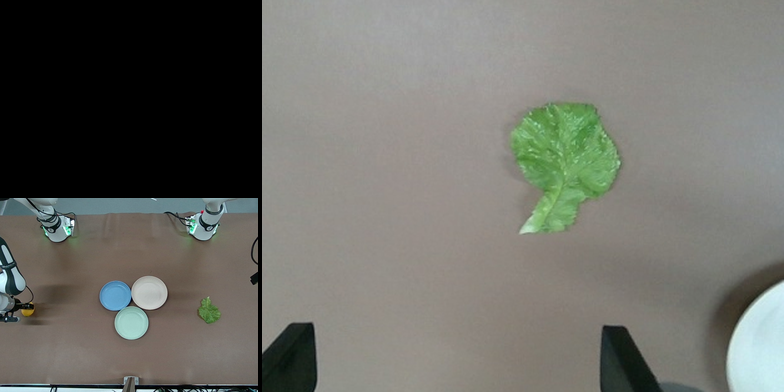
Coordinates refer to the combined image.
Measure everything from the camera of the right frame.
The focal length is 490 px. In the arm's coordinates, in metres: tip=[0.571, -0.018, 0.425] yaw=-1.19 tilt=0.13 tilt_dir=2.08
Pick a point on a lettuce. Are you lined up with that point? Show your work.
Lettuce: at (566, 163)
Going straight down, the gripper lands at: (525, 183)
Gap right in the picture ≈ 0.048 m
Gap up in the picture ≈ 0.026 m
Picture right, in the arm's axes = (cos(yaw), sin(yaw)) = (cos(-1.19), sin(-1.19)) = (0.372, -0.928)
Picture up, in the arm's axes = (-sin(yaw), cos(yaw)) = (0.928, 0.372)
Move = gap right × picture right + gap up × picture up = 0.048 × (0.372, -0.928) + 0.026 × (0.928, 0.372) = (0.042, -0.035) m
Target = tip + move = (0.571, -0.018) + (0.042, -0.035) = (0.613, -0.053) m
Length of the move = √(0.042² + (-0.035)²) = 0.055 m
Lined up (within 0.02 m)? 0.055 ≥ 0.02, so no
